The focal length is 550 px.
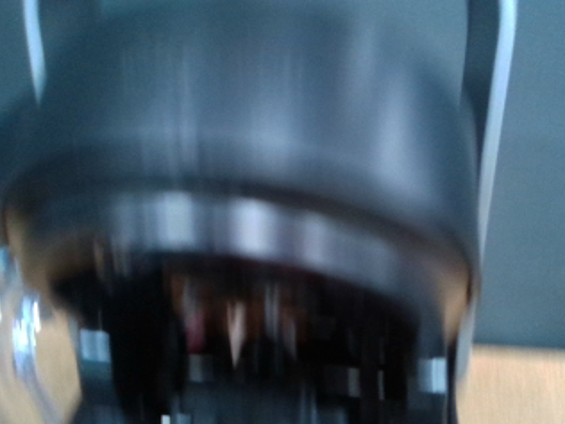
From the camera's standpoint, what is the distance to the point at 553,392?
490mm

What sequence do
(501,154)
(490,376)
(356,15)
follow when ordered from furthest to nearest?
(490,376) > (501,154) > (356,15)

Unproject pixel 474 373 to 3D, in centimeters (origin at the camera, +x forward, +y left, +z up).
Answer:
(51.0, -17.9, -15.0)

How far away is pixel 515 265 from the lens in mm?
496

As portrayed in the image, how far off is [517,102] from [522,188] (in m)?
0.075

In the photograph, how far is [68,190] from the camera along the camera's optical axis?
9.4 centimetres

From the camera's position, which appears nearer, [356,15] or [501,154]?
[356,15]

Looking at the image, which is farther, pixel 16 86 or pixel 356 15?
pixel 16 86

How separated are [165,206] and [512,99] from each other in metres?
0.411

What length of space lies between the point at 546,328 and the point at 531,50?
263 millimetres

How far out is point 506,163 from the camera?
1.501 ft

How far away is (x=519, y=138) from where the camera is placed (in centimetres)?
44.7

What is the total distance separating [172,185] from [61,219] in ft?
0.078

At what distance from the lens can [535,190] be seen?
46.3 centimetres

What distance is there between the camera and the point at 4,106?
1.553 feet

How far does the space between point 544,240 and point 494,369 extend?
13.0cm

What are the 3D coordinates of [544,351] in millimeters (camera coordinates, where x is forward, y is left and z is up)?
(528, -253, -135)

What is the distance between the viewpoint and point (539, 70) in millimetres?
422

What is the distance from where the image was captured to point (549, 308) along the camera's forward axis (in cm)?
51.1

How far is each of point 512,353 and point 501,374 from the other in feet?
0.099

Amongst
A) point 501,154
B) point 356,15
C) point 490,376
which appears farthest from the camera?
point 490,376

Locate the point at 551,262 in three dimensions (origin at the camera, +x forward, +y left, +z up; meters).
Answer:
(0.490, -0.241, -0.045)
